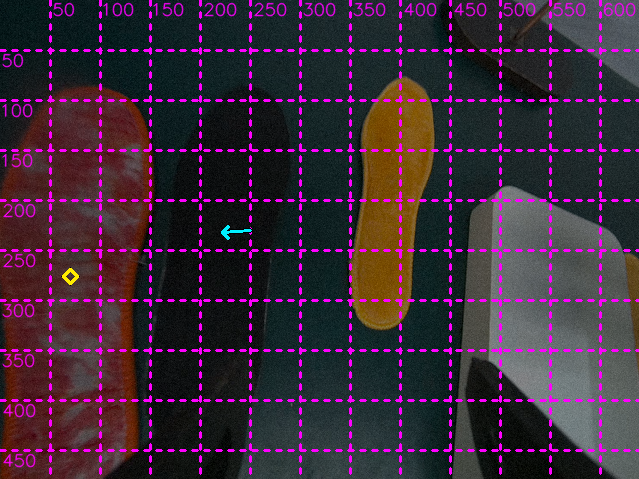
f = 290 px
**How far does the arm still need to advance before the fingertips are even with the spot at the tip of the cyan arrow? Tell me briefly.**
11.9 cm.

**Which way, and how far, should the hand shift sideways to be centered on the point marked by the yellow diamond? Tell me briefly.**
Should be 17.4 cm to the left.

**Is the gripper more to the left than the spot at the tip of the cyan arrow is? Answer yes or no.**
No

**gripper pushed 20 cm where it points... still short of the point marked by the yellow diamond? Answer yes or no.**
No

